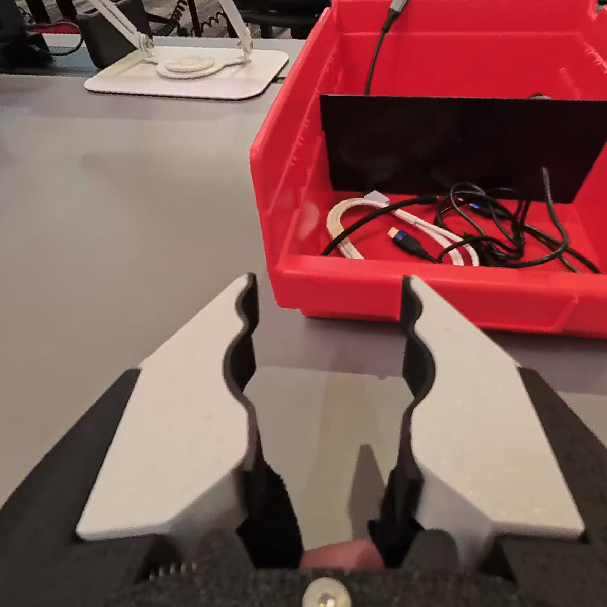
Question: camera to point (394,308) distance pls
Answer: 0.202 m

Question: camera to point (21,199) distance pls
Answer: 0.367 m

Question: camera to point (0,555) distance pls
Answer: 0.060 m

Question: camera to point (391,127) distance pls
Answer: 0.286 m

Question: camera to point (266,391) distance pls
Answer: 0.215 m

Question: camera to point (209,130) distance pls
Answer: 0.439 m

